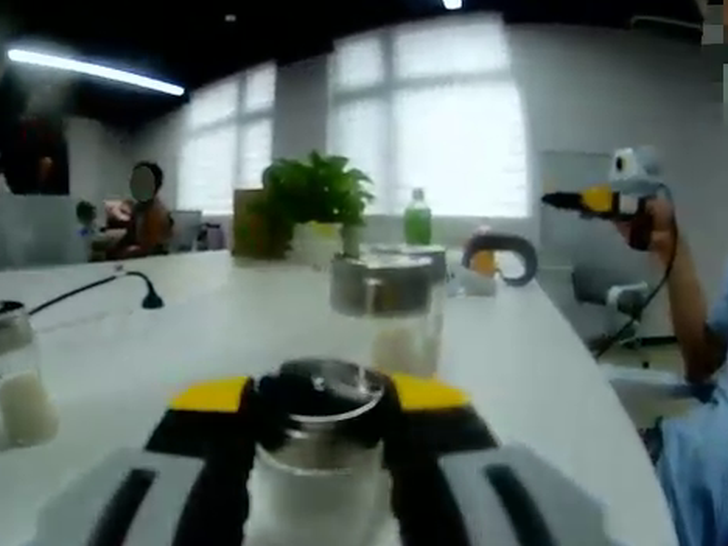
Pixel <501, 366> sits 0.3m from the camera.
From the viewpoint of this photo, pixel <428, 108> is 2.4m away.
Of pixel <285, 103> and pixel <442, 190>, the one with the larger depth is pixel <285, 103>.
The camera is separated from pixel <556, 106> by 2.0m.
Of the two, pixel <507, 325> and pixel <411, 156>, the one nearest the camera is pixel <507, 325>.
